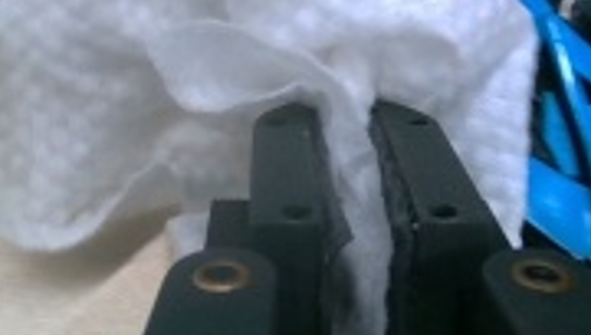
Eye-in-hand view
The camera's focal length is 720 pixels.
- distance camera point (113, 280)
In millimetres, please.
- Around 106 mm.
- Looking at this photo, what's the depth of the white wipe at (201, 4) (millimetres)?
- Around 83 mm.
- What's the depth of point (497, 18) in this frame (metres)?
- Around 0.085 m.
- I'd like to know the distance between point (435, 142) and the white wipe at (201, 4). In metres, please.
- Around 0.031 m.
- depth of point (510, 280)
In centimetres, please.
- Around 6.0 cm.
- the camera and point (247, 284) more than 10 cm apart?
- No.
